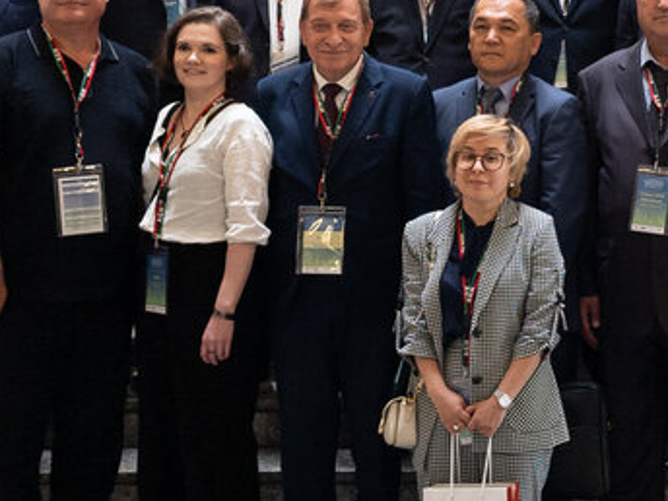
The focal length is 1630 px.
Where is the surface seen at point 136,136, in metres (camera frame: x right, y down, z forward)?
(-0.50, -0.29, 4.14)

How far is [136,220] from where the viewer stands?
4.14 metres

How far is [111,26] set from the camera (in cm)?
475

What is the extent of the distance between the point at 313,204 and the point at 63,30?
2.51ft

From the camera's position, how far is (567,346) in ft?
13.5

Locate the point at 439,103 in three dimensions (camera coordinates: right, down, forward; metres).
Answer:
(0.28, -0.38, 4.22)

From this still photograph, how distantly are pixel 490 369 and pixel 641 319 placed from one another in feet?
1.52

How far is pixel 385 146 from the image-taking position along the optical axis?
4.09m

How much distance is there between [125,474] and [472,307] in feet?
4.88

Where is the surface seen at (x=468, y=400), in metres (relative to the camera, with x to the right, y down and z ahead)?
(0.32, 0.36, 3.90)

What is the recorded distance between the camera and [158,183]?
4.05m

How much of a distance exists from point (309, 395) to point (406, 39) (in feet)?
3.54

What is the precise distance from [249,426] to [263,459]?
91 cm

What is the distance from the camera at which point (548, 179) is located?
4.09 m

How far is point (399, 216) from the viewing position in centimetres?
415

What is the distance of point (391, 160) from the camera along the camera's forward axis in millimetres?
4109

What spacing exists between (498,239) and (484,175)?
0.17 metres

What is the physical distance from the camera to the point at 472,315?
12.7 ft
